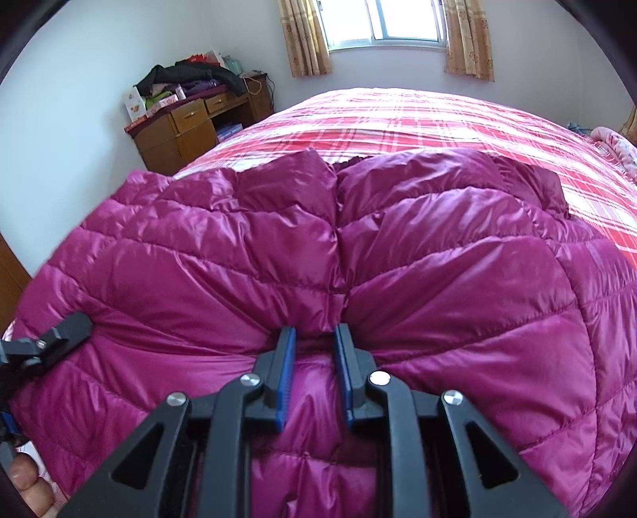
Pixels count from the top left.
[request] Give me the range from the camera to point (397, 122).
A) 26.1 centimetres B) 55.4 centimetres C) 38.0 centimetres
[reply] C
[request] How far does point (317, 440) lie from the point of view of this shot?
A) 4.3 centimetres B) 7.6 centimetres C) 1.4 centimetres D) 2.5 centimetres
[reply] B
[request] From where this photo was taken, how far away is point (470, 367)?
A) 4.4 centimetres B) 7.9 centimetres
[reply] B
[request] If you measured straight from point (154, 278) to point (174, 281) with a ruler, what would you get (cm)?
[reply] 1.4 centimetres
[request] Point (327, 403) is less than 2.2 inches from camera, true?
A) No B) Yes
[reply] A
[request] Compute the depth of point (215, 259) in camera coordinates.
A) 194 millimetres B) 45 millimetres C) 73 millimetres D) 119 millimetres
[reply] D
